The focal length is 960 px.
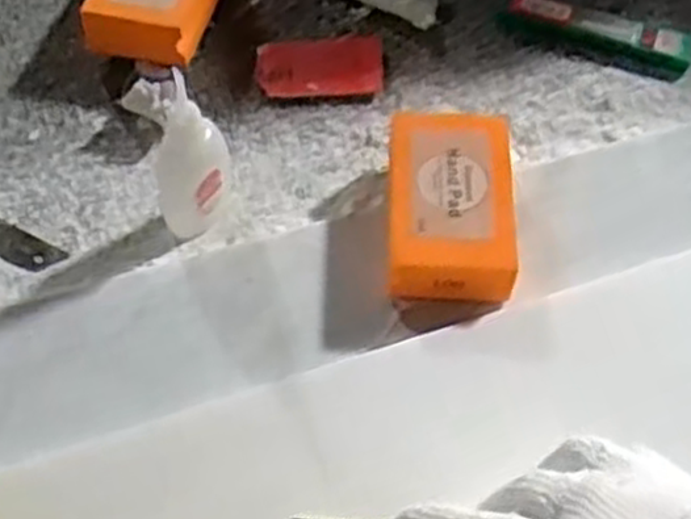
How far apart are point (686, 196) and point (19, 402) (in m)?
0.35

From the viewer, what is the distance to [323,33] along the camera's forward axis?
0.57 meters

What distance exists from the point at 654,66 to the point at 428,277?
0.716ft

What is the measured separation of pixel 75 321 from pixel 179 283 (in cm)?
5.2

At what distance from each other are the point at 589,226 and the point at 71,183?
270 millimetres

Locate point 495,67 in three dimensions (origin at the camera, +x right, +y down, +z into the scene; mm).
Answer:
(87, -111, 560)

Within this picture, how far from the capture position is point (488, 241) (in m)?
0.45

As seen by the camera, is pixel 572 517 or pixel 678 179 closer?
pixel 572 517

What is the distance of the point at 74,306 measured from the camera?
0.46 meters

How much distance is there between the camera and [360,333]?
0.45 m

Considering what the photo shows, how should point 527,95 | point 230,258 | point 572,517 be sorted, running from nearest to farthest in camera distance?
1. point 572,517
2. point 230,258
3. point 527,95

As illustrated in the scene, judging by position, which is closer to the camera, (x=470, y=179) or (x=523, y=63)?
(x=470, y=179)

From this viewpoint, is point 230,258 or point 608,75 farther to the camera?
point 608,75

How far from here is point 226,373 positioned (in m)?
0.44

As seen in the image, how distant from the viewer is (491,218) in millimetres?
457

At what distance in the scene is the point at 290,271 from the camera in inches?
18.49

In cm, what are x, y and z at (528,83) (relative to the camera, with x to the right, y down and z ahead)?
(10.5, -10.0, 55.5)

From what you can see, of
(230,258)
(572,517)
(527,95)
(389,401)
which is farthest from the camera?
(527,95)

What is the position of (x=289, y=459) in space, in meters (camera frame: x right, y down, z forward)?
(-0.024, 0.085, 0.407)

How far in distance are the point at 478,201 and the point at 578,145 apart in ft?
0.33

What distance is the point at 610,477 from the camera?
340 millimetres

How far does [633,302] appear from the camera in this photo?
45.4 cm

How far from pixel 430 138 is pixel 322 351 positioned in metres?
0.12
